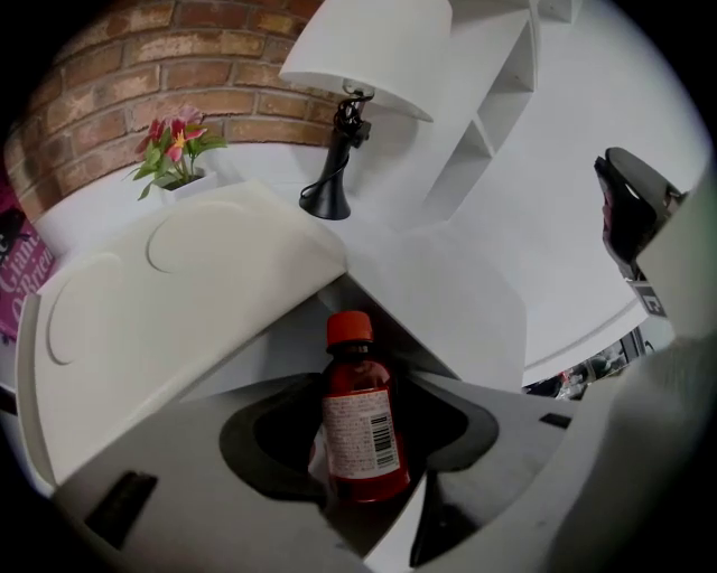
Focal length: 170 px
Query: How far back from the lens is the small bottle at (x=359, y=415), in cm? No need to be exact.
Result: Roughly 7 centimeters.
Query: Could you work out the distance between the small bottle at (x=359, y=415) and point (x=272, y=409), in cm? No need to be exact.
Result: Roughly 4 centimeters.
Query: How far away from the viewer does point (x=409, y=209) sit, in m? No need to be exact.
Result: Roughly 0.29 meters.
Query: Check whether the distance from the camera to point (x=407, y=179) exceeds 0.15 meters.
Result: Yep.
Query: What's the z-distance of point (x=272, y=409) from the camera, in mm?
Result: Roughly 49 millimeters.
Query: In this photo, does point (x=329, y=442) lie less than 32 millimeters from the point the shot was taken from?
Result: Nope.
